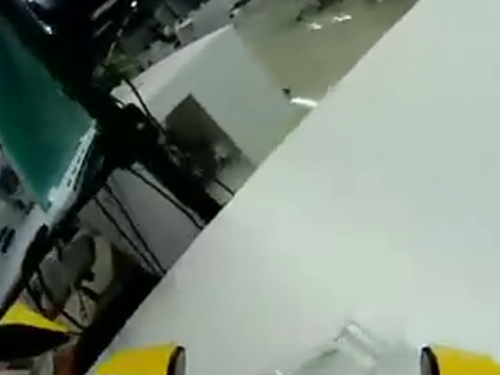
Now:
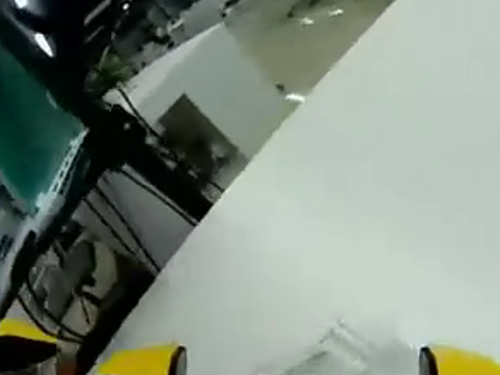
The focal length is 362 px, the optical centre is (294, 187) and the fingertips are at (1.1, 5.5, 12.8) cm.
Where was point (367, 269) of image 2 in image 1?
[375, 273]
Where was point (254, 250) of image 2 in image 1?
[262, 253]
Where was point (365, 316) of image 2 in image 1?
[371, 317]
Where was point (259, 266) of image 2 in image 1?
[267, 268]
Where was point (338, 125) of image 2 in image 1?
[348, 132]
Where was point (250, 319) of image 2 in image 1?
[258, 319]
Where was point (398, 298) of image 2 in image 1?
[404, 301]
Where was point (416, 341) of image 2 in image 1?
[418, 341]
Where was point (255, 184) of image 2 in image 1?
[265, 188]
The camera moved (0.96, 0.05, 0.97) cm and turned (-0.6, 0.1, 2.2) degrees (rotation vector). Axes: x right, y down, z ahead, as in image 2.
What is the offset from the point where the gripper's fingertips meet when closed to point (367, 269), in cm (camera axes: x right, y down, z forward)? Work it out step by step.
Match in image 1: (375, 273)
Lens distortion: too large to triangulate
Depth ≈ 22.1 cm
Right of the camera ≈ 4.6 cm
Down from the camera ≈ 5.2 cm
Offset = (right, down, depth) - fingertips = (4.6, 5.2, 22.1) - (1.1, 5.5, 12.8) = (3.5, -0.3, 9.3) cm
Between the fingers? no
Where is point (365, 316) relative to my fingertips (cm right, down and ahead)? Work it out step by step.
Match in image 1: (371, 317)
Lens distortion: too large to triangulate
Depth ≈ 19.9 cm
Right of the camera ≈ 4.1 cm
Down from the camera ≈ 7.5 cm
Offset = (right, down, depth) - fingertips = (4.1, 7.5, 19.9) - (1.1, 5.5, 12.8) = (3.0, 2.0, 7.1) cm
Between the fingers? no
